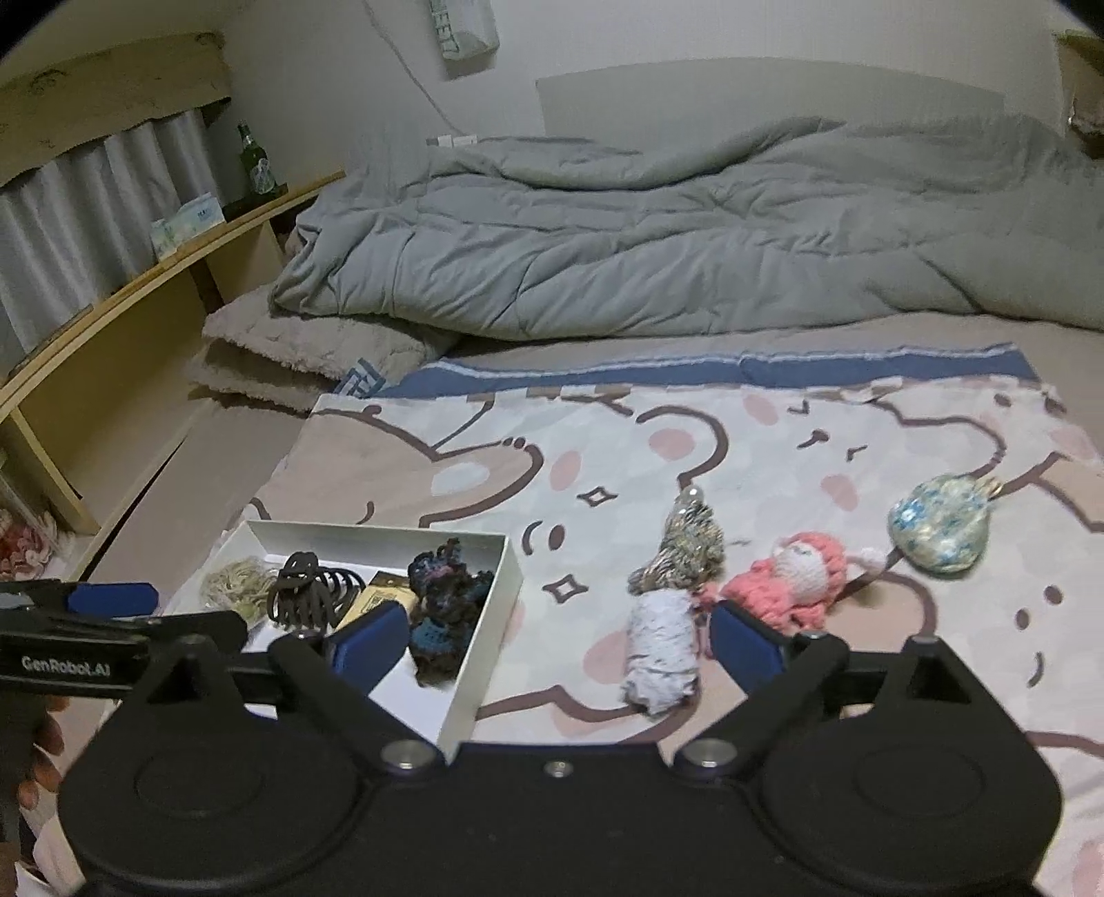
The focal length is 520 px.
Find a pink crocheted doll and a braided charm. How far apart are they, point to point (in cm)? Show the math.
Pink crocheted doll: at (787, 590), depth ~ 30.7 cm
Braided charm: at (691, 549), depth ~ 36.1 cm
Gap in the image plane ~ 5.8 cm
Depth gap = 36.1 - 30.7 = 5.4 cm
Distance = sqrt(gap in the image plane**2 + depth gap**2) = sqrt(5.8**2 + 5.4**2) = 7.9 cm
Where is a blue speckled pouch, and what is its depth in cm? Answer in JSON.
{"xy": [940, 528], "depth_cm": 31.5}
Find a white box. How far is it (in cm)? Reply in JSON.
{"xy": [400, 693], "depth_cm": 34.4}
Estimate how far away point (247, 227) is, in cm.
84.2
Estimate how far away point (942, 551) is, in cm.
30.5
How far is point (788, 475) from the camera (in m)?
0.429
